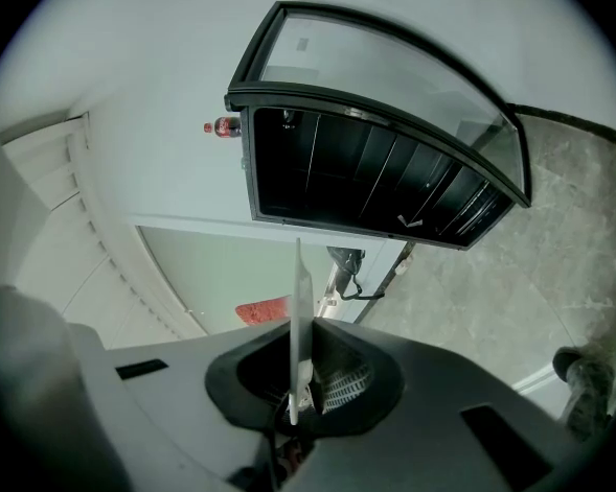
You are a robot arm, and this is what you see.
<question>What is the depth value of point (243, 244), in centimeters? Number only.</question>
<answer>126.4</answer>
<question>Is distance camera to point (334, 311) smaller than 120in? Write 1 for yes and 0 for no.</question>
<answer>1</answer>
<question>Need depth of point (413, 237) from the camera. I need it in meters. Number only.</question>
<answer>0.576</answer>
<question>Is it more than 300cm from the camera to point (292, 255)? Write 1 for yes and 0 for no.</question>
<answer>0</answer>
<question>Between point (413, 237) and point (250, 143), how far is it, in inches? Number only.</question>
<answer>26.0</answer>
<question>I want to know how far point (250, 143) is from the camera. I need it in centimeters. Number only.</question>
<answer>33.0</answer>
